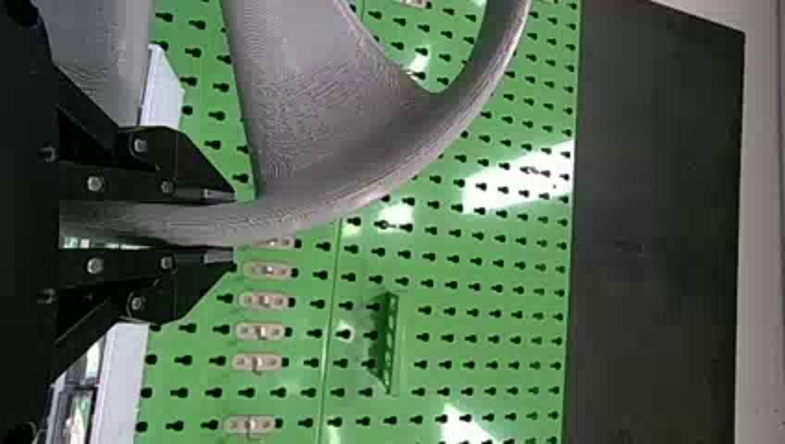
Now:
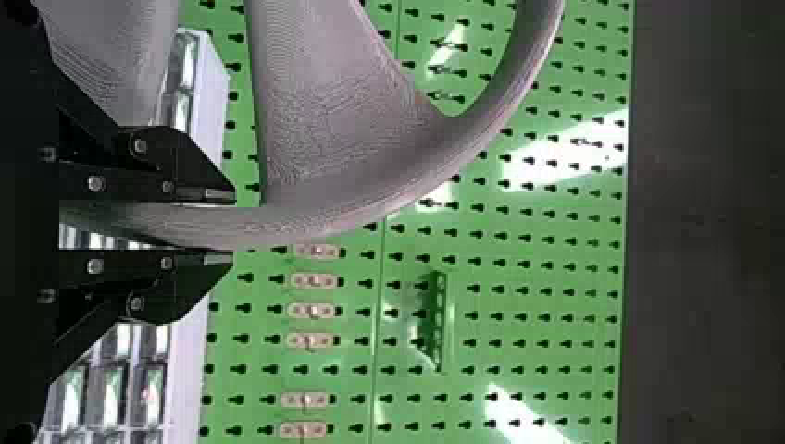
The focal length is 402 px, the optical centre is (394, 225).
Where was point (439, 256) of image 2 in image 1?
[392, 277]
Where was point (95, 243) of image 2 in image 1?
hidden
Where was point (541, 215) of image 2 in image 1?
[492, 239]
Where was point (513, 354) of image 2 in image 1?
[463, 375]
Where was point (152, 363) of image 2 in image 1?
[80, 388]
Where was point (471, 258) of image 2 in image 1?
[423, 280]
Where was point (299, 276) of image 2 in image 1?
[248, 296]
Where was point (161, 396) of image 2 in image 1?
[89, 423]
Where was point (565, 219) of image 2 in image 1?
[515, 243]
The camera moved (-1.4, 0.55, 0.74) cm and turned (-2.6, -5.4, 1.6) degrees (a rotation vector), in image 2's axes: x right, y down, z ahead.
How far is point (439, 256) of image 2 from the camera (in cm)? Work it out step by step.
In image 1: (392, 277)
Lens distortion: small
Corrected for the turn = (392, 277) rotated by (2.6, 5.4, -1.6) degrees = (431, 258)
Shift in x = 431 - 439 = -8 px, too small to triangulate
Estimated depth ~ 72.4 cm
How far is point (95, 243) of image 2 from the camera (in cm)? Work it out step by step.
In image 1: hidden, so can't triangulate
Estimated depth ~ 47.9 cm
